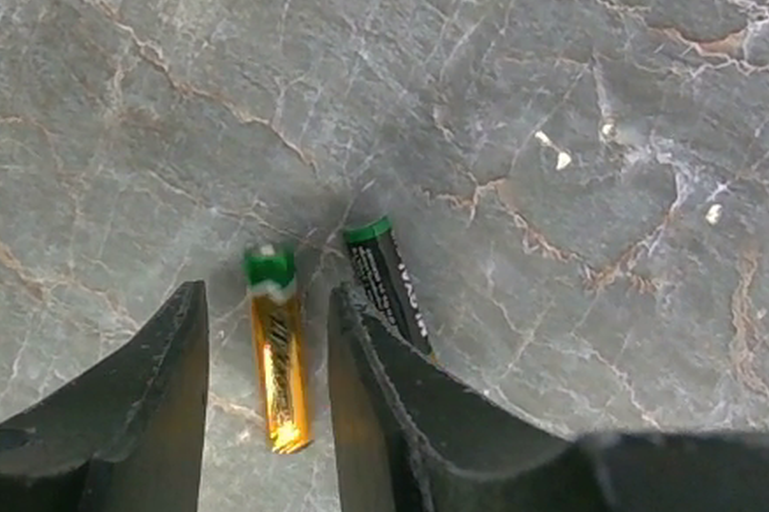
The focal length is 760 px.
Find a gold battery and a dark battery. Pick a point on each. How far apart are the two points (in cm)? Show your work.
Gold battery: pixel (266, 261), depth ≈ 15.5 cm
Dark battery: pixel (380, 273), depth ≈ 14.7 cm
Offset across the image ≈ 2.2 cm
Depth offset = 15.5 - 14.7 = 0.8 cm
Distance = √(offset across the image² + depth offset²) = √(2.2² + 0.8²) = 2.3 cm
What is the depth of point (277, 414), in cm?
15.9
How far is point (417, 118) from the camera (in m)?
0.149
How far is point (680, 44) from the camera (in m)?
0.142
